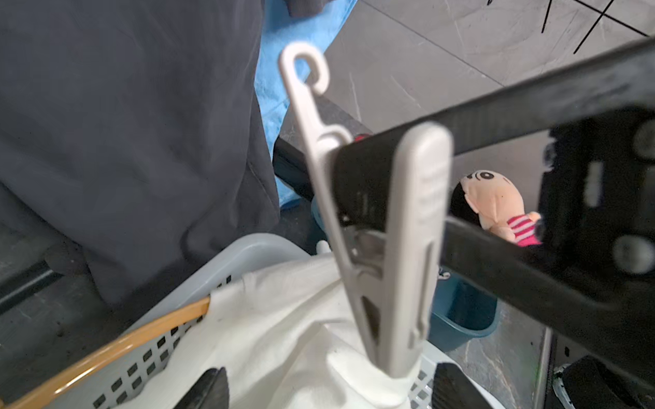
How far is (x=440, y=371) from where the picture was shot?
8.5cm

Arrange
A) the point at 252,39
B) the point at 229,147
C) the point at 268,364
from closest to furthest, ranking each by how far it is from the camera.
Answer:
the point at 268,364 < the point at 252,39 < the point at 229,147

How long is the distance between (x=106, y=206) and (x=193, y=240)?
0.267 feet

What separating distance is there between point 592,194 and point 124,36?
310mm

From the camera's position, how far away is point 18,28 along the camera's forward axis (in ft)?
0.73

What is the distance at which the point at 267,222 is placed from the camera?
381 millimetres

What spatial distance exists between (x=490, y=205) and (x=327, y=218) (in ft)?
1.71

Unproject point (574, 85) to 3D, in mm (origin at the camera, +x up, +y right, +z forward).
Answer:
(21, 46, 63)

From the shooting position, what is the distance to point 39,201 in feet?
0.88

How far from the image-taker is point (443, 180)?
2.57 inches

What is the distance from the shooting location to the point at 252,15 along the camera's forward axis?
11.76 inches

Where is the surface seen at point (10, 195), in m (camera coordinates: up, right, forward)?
(0.006, -0.240, 0.265)

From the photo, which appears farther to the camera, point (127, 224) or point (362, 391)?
point (127, 224)

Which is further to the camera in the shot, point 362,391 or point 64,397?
point 362,391

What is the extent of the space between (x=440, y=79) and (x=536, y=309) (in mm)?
680

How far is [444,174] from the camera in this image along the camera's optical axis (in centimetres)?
6.5

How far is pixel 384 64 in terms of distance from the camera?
72.8 centimetres

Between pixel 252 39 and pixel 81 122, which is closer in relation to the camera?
pixel 81 122

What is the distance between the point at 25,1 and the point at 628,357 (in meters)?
0.33

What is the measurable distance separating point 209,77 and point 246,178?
0.12 metres

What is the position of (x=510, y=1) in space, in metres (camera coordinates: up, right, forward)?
(0.313, 0.301, 0.559)

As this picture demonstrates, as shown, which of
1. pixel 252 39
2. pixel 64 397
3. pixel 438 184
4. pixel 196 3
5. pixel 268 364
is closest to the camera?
pixel 438 184

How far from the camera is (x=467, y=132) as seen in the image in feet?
0.22
